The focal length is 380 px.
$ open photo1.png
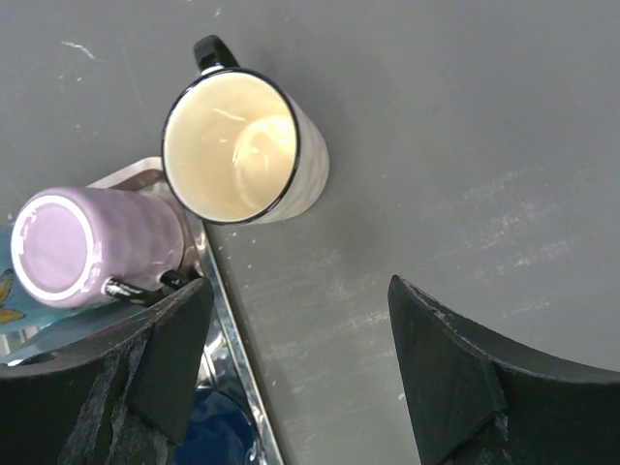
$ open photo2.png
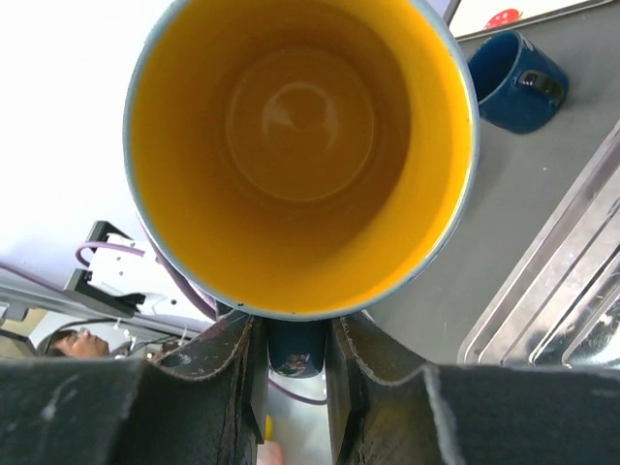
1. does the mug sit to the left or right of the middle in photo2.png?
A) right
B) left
A) right
